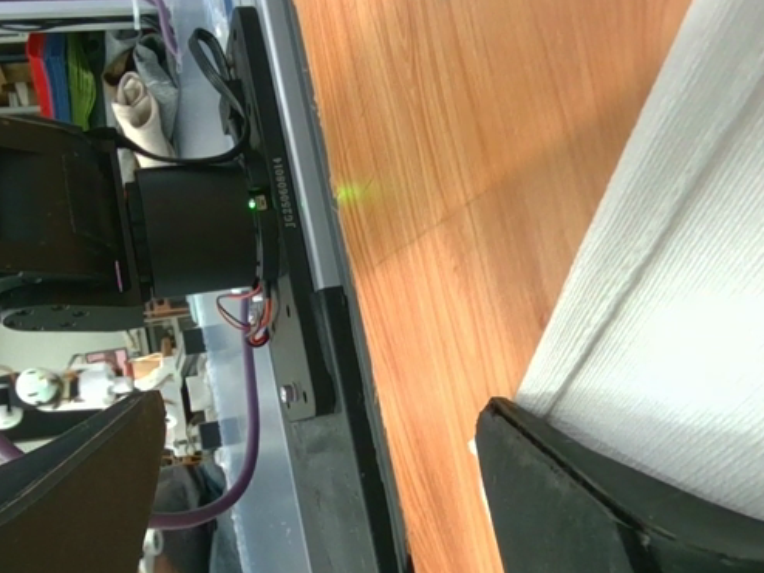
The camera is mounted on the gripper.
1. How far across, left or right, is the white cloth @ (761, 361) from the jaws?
Right 0.059 m
